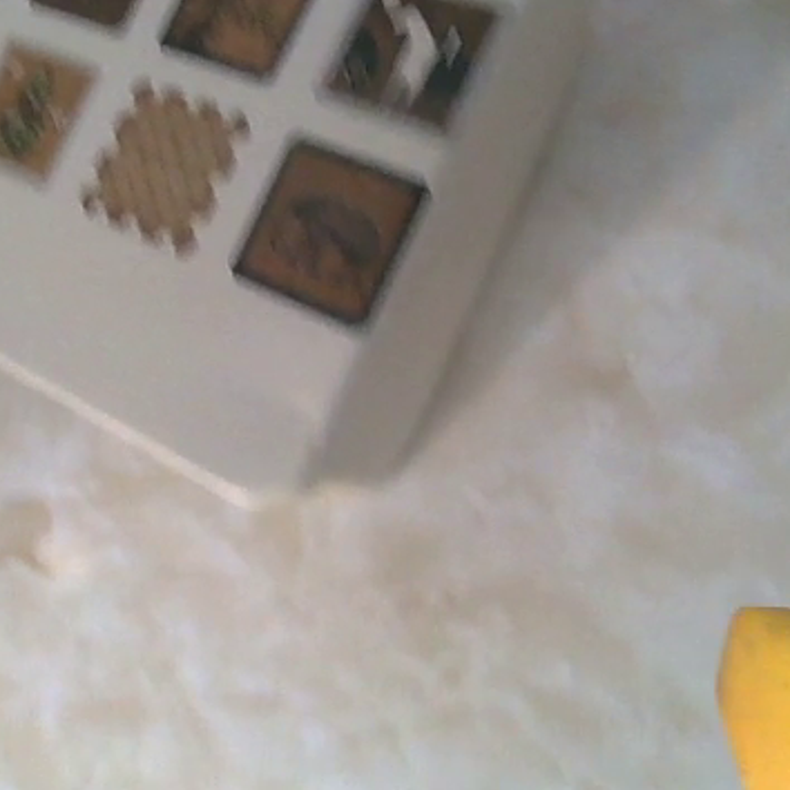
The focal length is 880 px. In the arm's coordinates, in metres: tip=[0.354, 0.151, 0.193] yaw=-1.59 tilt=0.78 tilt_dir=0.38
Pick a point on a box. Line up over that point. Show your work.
Box: at (166, 79)
Spot straight below the gripper: (545, 584)
Error right in the image: about -0.080 m
Error up in the image: about 0.132 m
Image right, in the arm's axes = (cos(yaw), sin(yaw)) = (cos(-1.59), sin(-1.59)) = (-0.019, -1.000)
Image up, in the arm's axes = (-sin(yaw), cos(yaw)) = (1.000, -0.019)
Move = error right * image right + error up * image up = -0.080 * (-0.019, -1.000) + 0.132 * (1.000, -0.019) = (0.134, 0.077) m
New position = tip + move = (0.354, 0.151) + (0.134, 0.077) = (0.488, 0.228) m
Distance to move = sqrt(0.134^2 + 0.077^2) = 0.155 m
Lined up to begin with (within 0.02 m)? 0.155 >= 0.02, so no
